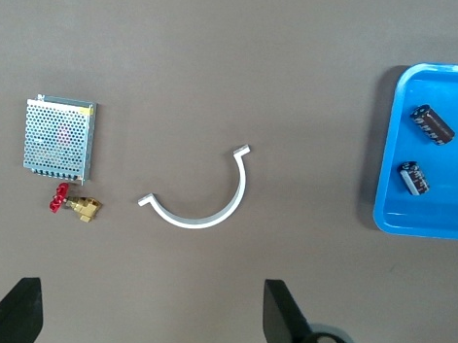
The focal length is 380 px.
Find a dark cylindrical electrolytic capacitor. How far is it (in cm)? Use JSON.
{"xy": [424, 117], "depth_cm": 55.3}
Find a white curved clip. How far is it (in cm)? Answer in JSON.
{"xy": [195, 223], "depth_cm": 61.9}
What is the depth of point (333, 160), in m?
0.604
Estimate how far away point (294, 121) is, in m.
0.595
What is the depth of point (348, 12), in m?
0.558
